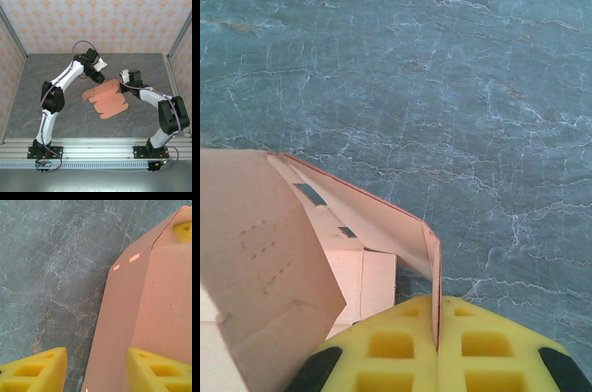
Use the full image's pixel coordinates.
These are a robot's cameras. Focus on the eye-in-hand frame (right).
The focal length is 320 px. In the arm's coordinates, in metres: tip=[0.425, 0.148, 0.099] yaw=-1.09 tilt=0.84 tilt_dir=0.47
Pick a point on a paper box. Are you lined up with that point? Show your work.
Paper box: pixel (249, 246)
Spot straight below the gripper: (439, 318)
Offset right in the picture ~ -0.037 m
Offset up in the picture ~ 0.010 m
Picture right, in the arm's axes = (cos(yaw), sin(yaw)) = (cos(-1.09), sin(-1.09)) = (0.462, -0.887)
Picture up, in the arm's axes = (-sin(yaw), cos(yaw)) = (0.887, 0.462)
Move = offset right * picture right + offset up * picture up = -0.037 * (0.462, -0.887) + 0.010 * (0.887, 0.462) = (-0.008, 0.037) m
Goal = tip + move = (0.425, 0.148) + (-0.008, 0.037) = (0.417, 0.185) m
Distance to move = sqrt((-0.008)**2 + 0.037**2) = 0.038 m
Lined up (within 0.02 m)? 0.038 >= 0.02, so no
